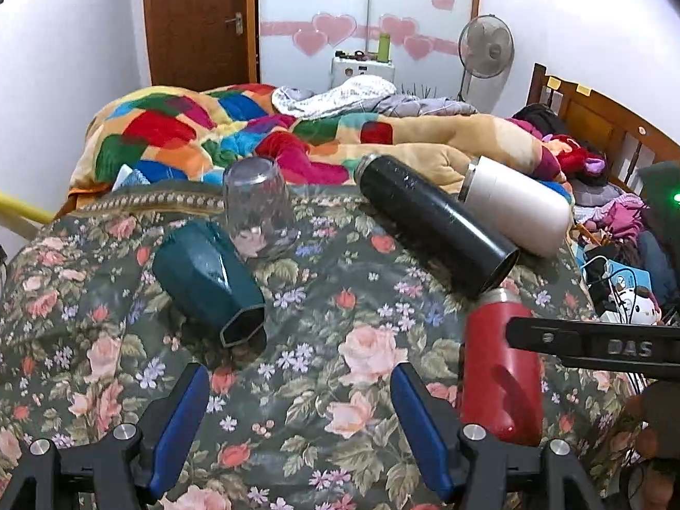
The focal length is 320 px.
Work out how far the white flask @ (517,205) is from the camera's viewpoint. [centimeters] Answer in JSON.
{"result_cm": 27.4}
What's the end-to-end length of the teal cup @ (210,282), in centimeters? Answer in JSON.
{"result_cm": 10.2}
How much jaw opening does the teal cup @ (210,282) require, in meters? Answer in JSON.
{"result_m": 0.059}
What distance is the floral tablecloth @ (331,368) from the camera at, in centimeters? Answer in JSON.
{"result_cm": 22.5}
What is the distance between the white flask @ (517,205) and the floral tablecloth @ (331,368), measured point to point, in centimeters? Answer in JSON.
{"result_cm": 26.0}
